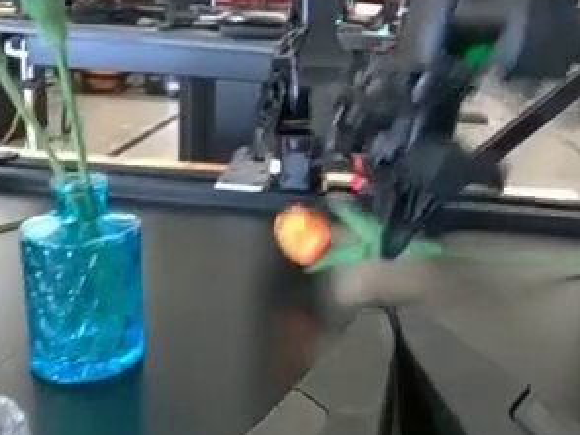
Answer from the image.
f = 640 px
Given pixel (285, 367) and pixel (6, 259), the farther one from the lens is pixel (6, 259).
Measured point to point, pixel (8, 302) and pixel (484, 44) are 36.0 cm apart.
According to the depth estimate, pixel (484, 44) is 40.2 cm from the camera.
